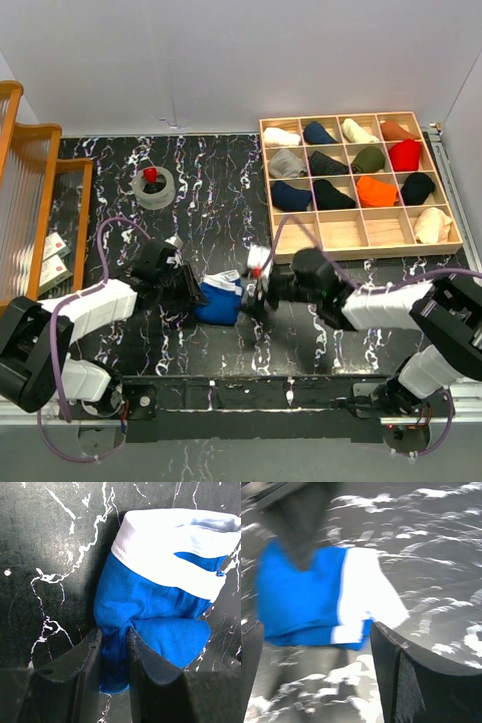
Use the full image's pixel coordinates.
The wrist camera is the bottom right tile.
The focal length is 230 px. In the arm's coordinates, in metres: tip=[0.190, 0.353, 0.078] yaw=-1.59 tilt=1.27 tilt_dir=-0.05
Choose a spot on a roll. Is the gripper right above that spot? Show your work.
Roll: at (315, 600)
Where the gripper would land: (312, 640)
Gap right in the picture ≈ 0.002 m
Gap up in the picture ≈ 0.034 m
Picture right, in the arm's axes = (cos(yaw), sin(yaw)) = (cos(-1.59), sin(-1.59)) = (-0.019, -1.000)
Picture up, in the arm's axes = (-sin(yaw), cos(yaw)) = (1.000, -0.019)
Move = gap right × picture right + gap up × picture up = 0.002 × (-0.019, -1.000) + 0.034 × (1.000, -0.019) = (0.034, -0.003) m
Target = tip + move = (0.190, 0.353) + (0.034, -0.003) = (0.224, 0.350) m
Length of the move = √(0.034² + (-0.003)²) = 0.034 m
Lined up (within 0.02 m)? 0.034 ≥ 0.02, so no
